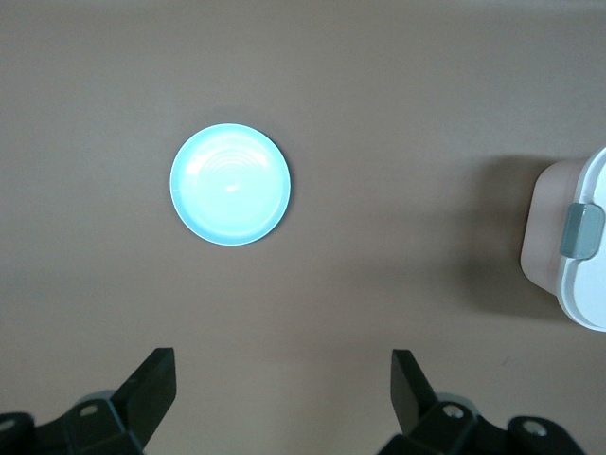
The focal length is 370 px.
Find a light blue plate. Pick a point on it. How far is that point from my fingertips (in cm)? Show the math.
Where the fingertips would meet: at (282, 370), depth ~ 16.4 cm
Light blue plate: at (230, 179), depth ~ 57.6 cm
Ahead = object depth - fingertip depth = 57.6 - 16.4 = 41.2 cm
Right of the fingertips ~ -10.8 cm
Down from the fingertips ~ -14.4 cm
Distance = sqrt(ahead**2 + right**2 + down**2) = sqrt(41.2**2 + (-10.8)**2 + (-14.4)**2) = 45.0 cm
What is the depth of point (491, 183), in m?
0.572
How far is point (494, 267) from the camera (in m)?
0.590
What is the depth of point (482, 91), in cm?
55.3
